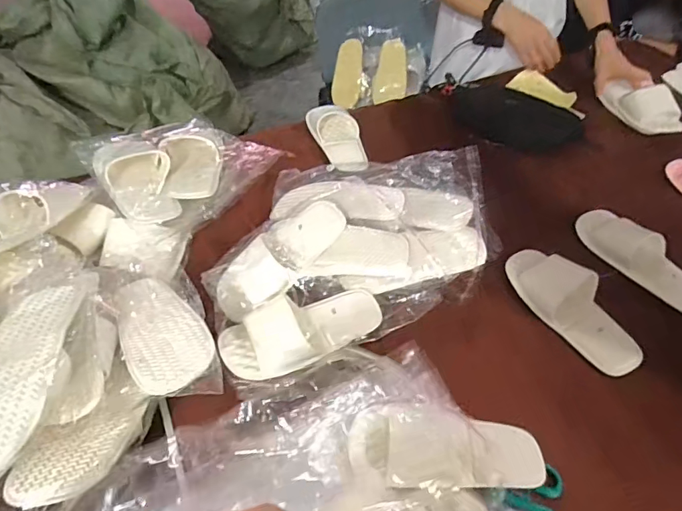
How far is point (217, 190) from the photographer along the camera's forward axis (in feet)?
2.686

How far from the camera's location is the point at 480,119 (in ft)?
3.513

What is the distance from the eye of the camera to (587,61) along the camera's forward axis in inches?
47.81

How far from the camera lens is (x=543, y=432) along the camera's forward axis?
63.3 cm

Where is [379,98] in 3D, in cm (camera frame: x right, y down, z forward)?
(12.9, -53.2, 159.5)

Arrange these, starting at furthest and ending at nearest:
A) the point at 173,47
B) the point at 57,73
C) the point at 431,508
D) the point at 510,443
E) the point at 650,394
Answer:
1. the point at 173,47
2. the point at 57,73
3. the point at 650,394
4. the point at 510,443
5. the point at 431,508

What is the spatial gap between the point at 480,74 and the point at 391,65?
18.47 inches

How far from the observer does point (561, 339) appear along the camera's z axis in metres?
0.691

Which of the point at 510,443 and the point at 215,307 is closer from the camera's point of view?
the point at 510,443

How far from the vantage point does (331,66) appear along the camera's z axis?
1.743 metres

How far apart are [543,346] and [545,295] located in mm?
84

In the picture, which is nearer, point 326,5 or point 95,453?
point 95,453

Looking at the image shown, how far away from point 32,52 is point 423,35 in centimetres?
131.4

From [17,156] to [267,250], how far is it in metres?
1.155

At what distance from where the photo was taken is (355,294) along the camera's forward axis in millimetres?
714

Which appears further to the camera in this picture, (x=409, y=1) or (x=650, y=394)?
(x=409, y=1)

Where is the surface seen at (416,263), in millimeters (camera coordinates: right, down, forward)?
(114, 12, 709)

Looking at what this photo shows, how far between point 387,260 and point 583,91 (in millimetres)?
885

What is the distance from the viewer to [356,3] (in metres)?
1.622

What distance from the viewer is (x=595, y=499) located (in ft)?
1.861

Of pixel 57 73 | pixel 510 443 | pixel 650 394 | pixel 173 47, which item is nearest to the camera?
pixel 510 443

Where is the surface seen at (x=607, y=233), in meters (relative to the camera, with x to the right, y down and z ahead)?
(0.446, -0.036, 0.789)

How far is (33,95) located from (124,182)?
3.331 ft
